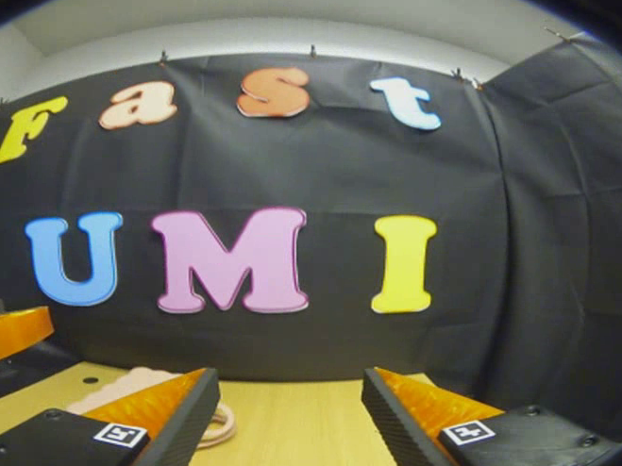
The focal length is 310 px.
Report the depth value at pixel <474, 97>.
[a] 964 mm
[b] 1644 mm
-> a
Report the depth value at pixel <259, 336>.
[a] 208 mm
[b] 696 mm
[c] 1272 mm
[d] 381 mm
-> b
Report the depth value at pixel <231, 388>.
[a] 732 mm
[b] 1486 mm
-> a
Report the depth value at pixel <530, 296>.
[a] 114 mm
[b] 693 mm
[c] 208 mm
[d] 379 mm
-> b
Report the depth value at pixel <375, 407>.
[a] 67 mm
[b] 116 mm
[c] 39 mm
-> b
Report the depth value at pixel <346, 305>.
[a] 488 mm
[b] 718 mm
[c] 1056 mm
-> b
